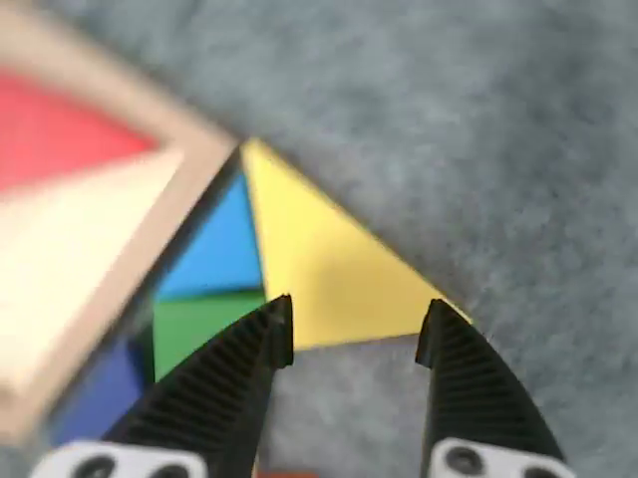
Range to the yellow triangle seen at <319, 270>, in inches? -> 5.5 in
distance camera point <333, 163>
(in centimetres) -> 14.2 cm
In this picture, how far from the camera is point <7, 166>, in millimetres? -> 120 mm
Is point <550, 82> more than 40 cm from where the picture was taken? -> No
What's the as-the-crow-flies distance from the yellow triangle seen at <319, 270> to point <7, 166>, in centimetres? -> 9.0 cm
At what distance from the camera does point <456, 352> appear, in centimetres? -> 10.2 cm
